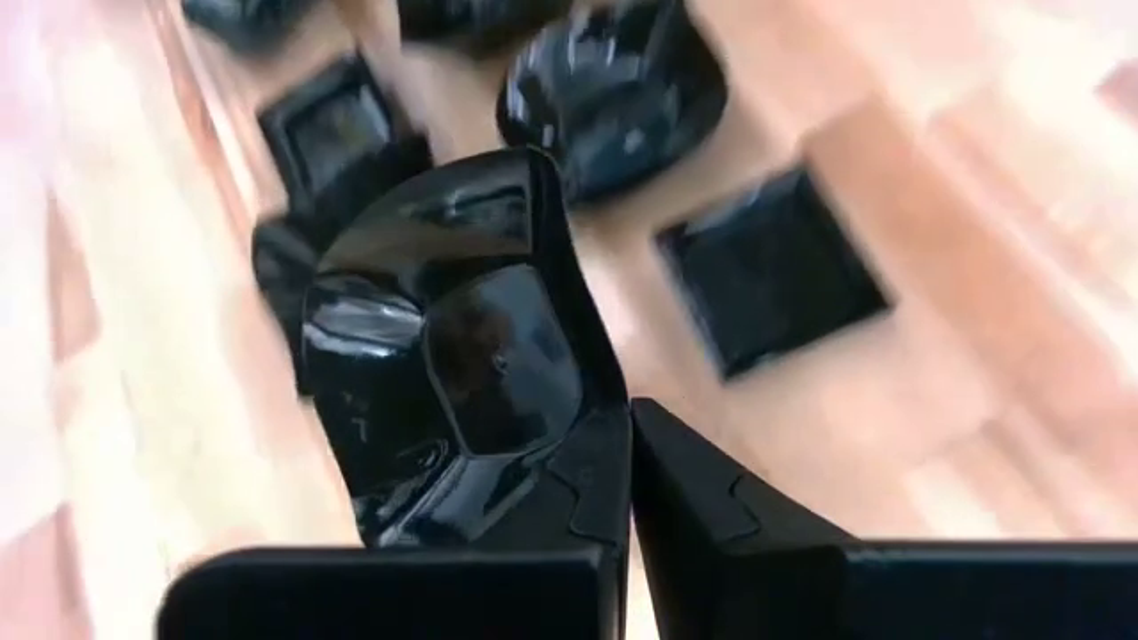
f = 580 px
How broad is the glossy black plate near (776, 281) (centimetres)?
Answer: 5.9
